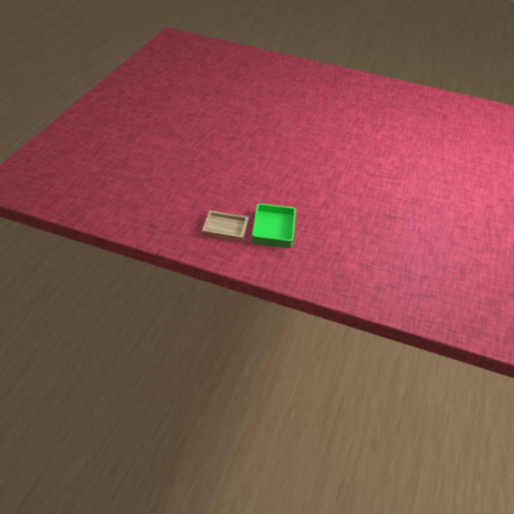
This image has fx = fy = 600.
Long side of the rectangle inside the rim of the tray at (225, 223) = 6.6 cm
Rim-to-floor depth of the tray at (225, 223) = 0.8 cm
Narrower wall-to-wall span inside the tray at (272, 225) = 7.0 cm
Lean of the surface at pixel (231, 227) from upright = 90 degrees
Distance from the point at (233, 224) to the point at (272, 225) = 7.4 cm
